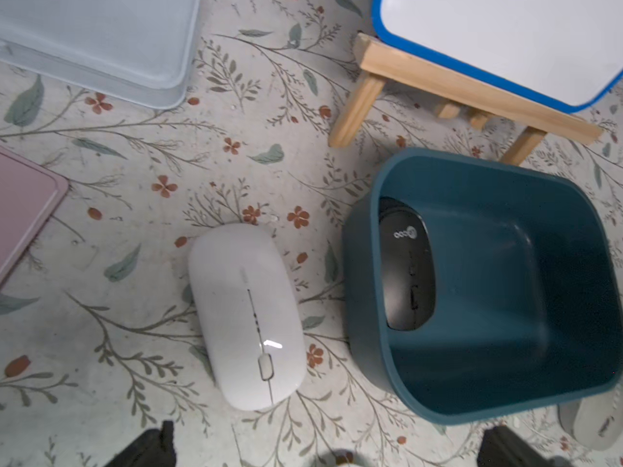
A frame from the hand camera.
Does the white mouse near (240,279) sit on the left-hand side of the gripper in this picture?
Yes
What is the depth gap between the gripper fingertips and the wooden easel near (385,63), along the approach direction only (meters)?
0.164 m more.
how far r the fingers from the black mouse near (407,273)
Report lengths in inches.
Roughly 6.4 in.
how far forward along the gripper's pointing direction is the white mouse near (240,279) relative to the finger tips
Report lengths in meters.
Approximately 0.103 m.
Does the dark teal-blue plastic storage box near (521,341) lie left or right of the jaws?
Right, judging by the image.
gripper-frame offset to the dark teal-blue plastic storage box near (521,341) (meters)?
Shift 0.189 m right, 0.116 m down and 0.180 m forward.
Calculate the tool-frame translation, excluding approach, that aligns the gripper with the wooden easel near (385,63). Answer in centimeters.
To line the gripper up with the wooden easel near (385,63) in its own frame, it should move 3.9 cm right and 9.8 cm up.
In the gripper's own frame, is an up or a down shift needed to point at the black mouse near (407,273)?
In the gripper's own frame, pointing straight at the black mouse near (407,273) requires the gripper to move down.
